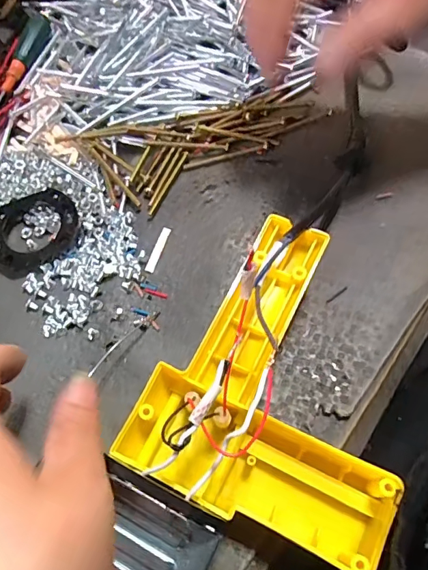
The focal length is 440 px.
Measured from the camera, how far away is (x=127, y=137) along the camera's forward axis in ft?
1.017

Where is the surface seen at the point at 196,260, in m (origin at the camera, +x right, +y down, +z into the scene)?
(-0.011, -0.014, 0.262)

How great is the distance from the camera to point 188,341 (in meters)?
0.242

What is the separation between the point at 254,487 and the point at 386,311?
121 mm

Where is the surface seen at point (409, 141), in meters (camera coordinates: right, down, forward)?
(0.133, -0.097, 0.329)

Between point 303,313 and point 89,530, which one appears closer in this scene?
point 89,530

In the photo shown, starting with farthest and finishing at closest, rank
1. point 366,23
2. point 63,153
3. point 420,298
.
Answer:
point 63,153 > point 420,298 > point 366,23

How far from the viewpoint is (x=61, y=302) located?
25.0 cm

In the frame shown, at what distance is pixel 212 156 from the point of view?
1.006ft

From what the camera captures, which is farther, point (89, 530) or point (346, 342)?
point (346, 342)

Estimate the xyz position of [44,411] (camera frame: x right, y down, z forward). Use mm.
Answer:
(-88, 66, 220)

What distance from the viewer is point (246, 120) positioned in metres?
0.313

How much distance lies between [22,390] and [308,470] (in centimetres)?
15.0

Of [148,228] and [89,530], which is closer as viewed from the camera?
[89,530]

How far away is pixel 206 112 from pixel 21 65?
14.4cm

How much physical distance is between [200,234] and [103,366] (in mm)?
97

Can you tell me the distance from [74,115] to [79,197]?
7.1 centimetres

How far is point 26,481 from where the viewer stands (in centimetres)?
12.3

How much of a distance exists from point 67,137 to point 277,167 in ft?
0.469

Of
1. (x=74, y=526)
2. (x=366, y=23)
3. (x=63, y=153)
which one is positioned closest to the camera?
(x=74, y=526)

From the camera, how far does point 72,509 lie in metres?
0.124

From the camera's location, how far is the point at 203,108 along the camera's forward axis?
0.321m

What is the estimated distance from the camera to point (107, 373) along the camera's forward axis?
0.232 m
